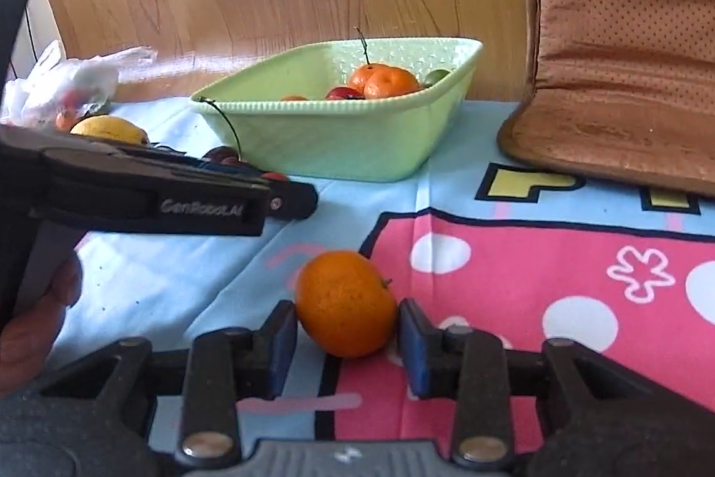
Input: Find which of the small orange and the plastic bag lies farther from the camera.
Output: The plastic bag.
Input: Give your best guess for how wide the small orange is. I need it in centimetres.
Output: Around 2.9 cm.
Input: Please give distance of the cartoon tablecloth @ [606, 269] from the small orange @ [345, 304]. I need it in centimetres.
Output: Around 11.3 cm.
